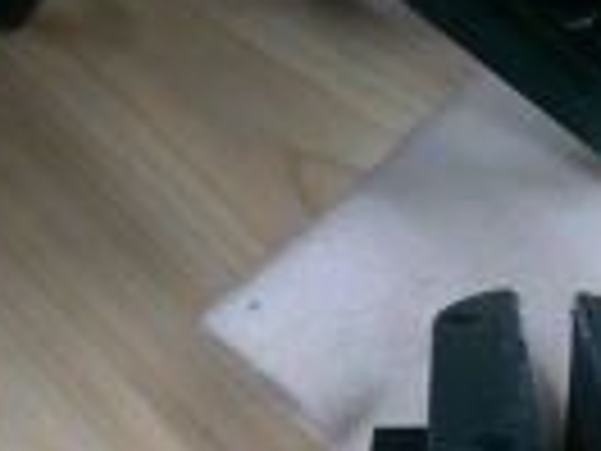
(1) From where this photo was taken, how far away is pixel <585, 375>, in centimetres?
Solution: I'd say 8.3 centimetres.
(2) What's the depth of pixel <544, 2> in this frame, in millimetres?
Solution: 87 millimetres, roughly.
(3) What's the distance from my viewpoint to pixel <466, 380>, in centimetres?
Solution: The depth is 8.0 centimetres.
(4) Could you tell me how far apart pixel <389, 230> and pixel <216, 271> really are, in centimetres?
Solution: 3.7 centimetres
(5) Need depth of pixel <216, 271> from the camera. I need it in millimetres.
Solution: Maybe 137 millimetres.
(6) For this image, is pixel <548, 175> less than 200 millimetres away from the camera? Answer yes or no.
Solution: Yes.
